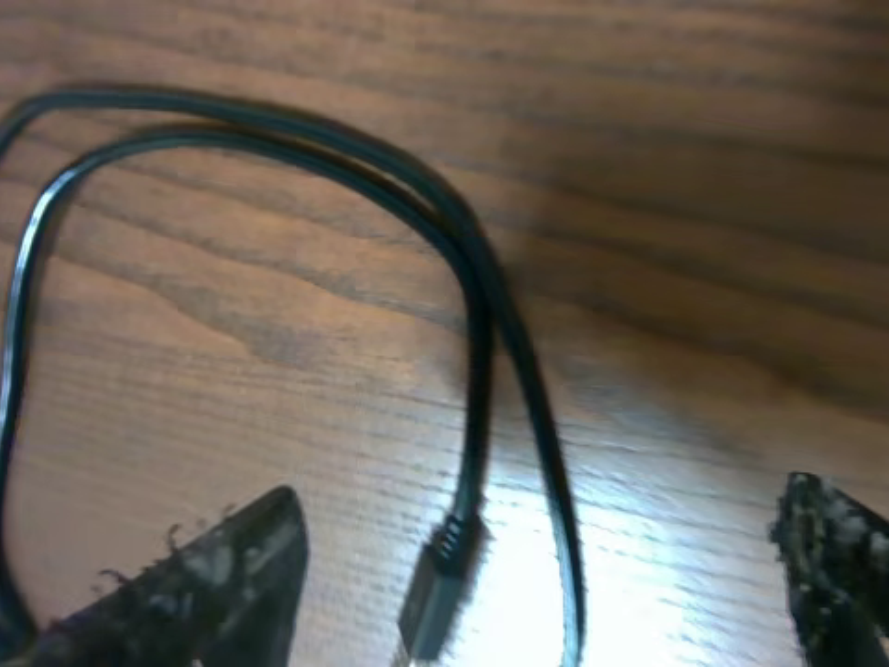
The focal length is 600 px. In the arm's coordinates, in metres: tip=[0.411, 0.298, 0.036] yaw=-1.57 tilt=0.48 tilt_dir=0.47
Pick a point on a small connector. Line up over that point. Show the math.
Small connector: pixel (436, 591)
Going straight down, the gripper lands at: (569, 486)
Error right in the picture ≈ -0.031 m
Error up in the picture ≈ -0.026 m
Picture right, in the arm's axes = (cos(yaw), sin(yaw)) = (cos(-1.57), sin(-1.57)) = (0.001, -1.000)
Picture up, in the arm's axes = (-sin(yaw), cos(yaw)) = (1.000, 0.001)
Move = error right × picture right + error up × picture up = -0.031 × (0.001, -1.000) + (-0.026) × (1.000, 0.001) = (-0.026, 0.031) m
Target = tip + move = (0.411, 0.298) + (-0.026, 0.031) = (0.385, 0.329) m
Distance to move = √((-0.026)² + 0.031²) = 0.040 m
Lined up before the move (within 0.02 m)? 0.040 ≥ 0.02, so no
